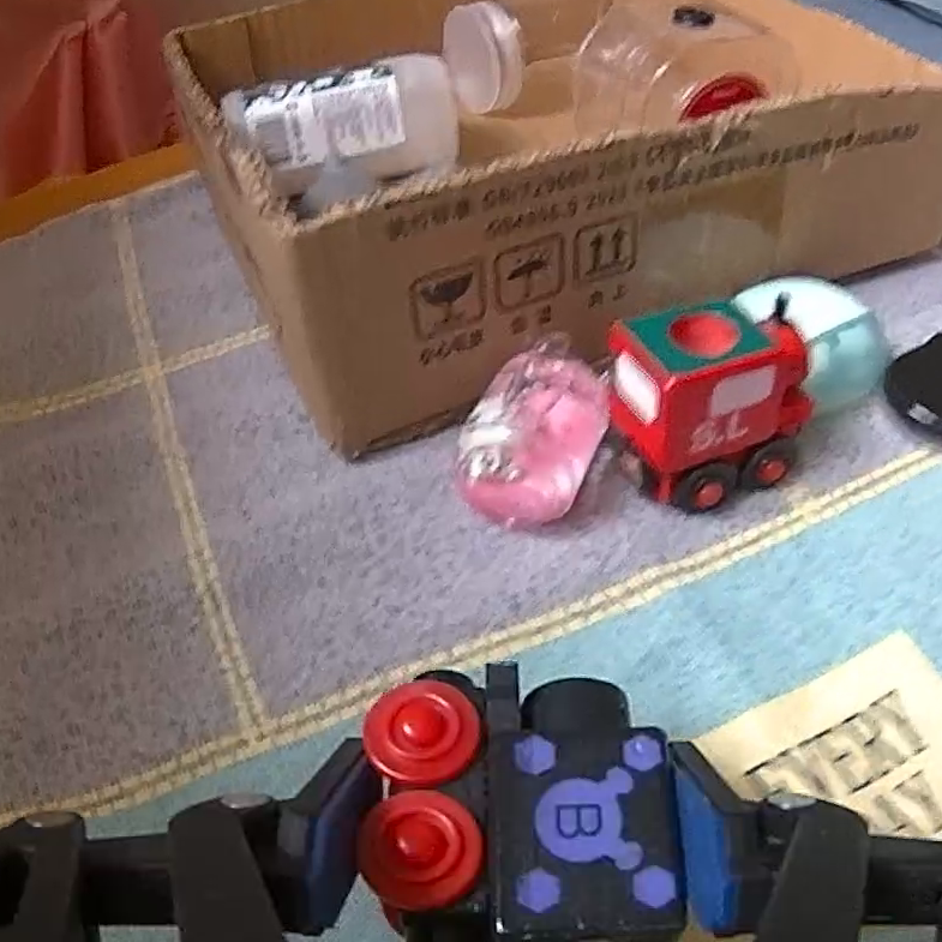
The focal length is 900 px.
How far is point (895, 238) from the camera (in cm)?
29.1
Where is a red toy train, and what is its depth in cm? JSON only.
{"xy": [708, 383], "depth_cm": 19.8}
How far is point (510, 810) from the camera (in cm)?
12.9
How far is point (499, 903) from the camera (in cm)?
12.0
